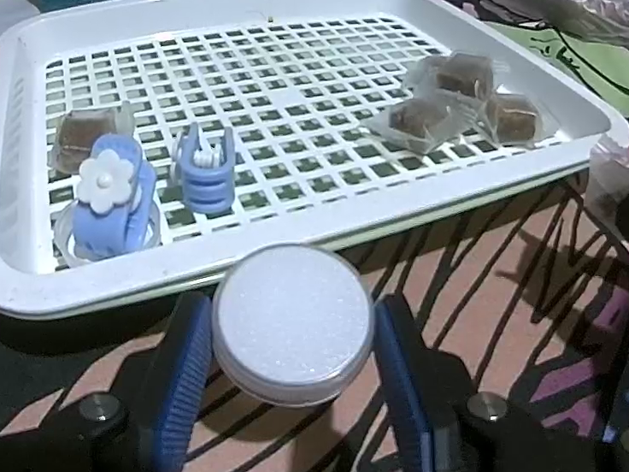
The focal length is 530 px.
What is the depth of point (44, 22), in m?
0.315
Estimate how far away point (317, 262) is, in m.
0.127
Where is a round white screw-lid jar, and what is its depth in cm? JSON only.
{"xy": [294, 333], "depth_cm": 11.5}
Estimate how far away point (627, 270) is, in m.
0.206
